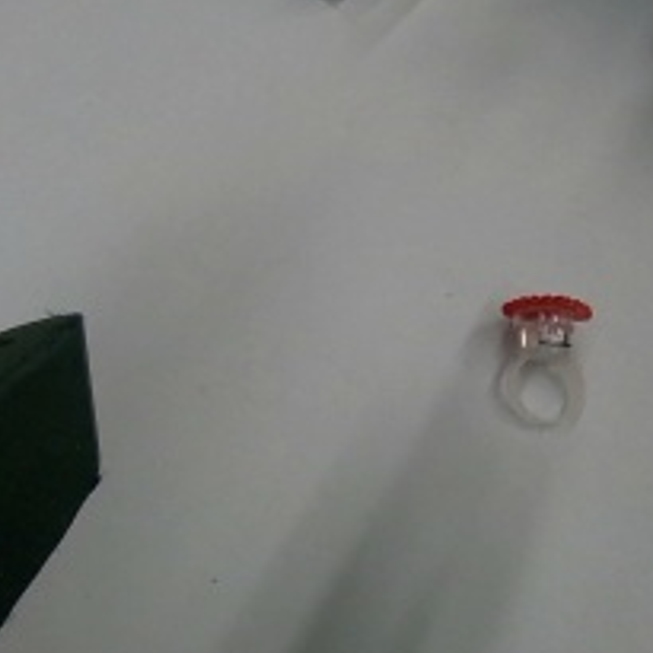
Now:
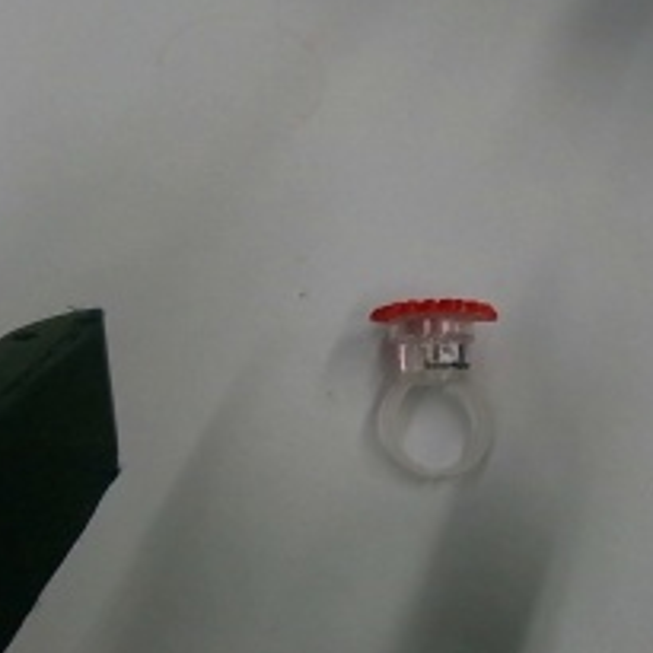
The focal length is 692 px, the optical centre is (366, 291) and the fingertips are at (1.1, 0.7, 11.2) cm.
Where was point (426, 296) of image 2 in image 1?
[544, 293]
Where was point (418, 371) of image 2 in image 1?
[534, 347]
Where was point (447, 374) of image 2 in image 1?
[555, 350]
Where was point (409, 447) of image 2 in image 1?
[524, 402]
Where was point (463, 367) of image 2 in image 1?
[567, 347]
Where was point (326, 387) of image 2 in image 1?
[464, 358]
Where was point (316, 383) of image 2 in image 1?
[457, 356]
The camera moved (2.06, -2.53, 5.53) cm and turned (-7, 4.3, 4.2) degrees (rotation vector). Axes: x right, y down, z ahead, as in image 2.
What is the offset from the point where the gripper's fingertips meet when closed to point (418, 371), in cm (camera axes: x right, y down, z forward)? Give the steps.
Same point in image 1: (534, 347)
Lens distortion: small
With the camera's turn undone = (534, 347) rotated by (7, -4.3, -4.2) degrees = (480, 252)
Disparity in y = 252 - 371 = -119 px
Pixels from centre = 252 - 291 = -39 px
Depth = (focal length · move down - pixels from centre · move ahead) / disparity = (692 · (-2.53) - (-39) · 5.53) / (-119) = (-1750.76 - (-215.67)) / (-119) = -1535.09 / (-119) = 12.9 cm
Right of the camera = (x - centre x) · depth / focal length = (418 - 366) · 12.9 / 692 = 1.0 cm
Down from the camera = (y - centre y) · depth / focal length = (371 - 291) · 12.9 / 692 = 1.5 cm
Offset = (right, down, depth) - fingertips = (1.0, 1.5, 12.9) - (1.1, 0.7, 11.2) = (-0.1, 0.8, 1.7) cm
Between the fingers? maybe
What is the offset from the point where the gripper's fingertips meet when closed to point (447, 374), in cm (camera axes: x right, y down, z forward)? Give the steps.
Same point in image 1: (555, 350)
Lens distortion: small
With the camera's turn undone = (555, 350) rotated by (7, -4.3, -4.2) degrees = (501, 253)
Disparity in y = 253 - 374 = -121 px
Pixels from centre = 253 - 291 = -38 px
Depth = (focal length · move down - pixels from centre · move ahead) / disparity = (692 · (-2.53) - (-38) · 5.53) / (-121) = (-1750.76 - (-210.14)) / (-121) = -1540.62 / (-121) = 12.7 cm
Right of the camera = (x - centre x) · depth / focal length = (447 - 366) · 12.7 / 692 = 1.5 cm
Down from the camera = (y - centre y) · depth / focal length = (374 - 291) · 12.7 / 692 = 1.5 cm
Offset = (right, down, depth) - fingertips = (1.5, 1.5, 12.7) - (1.1, 0.7, 11.2) = (0.4, 0.8, 1.5) cm
Between the fingers? maybe
